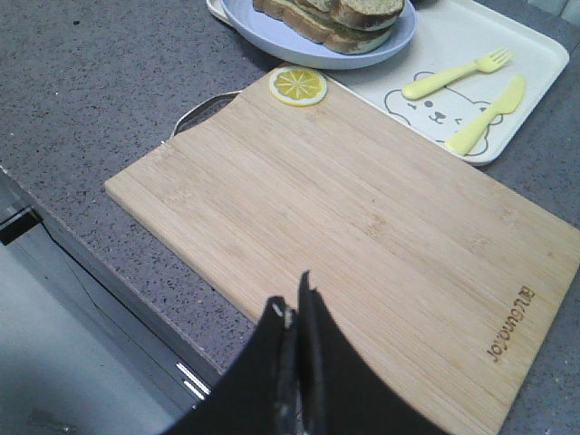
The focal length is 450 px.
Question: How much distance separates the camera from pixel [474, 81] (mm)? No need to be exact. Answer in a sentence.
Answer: Pixel [474, 81] sits 503 mm from the camera.

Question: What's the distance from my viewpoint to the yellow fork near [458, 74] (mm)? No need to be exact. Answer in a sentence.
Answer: The estimated depth of the yellow fork near [458, 74] from the camera is 492 mm.

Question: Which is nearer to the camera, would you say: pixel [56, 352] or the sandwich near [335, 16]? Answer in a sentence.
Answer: Comparing how far pixel [56, 352] and the sandwich near [335, 16] are from the camera, the nearer is the sandwich near [335, 16].

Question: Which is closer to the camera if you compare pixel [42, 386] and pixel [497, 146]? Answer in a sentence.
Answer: Of pixel [42, 386] and pixel [497, 146], the shallower in depth is pixel [497, 146].

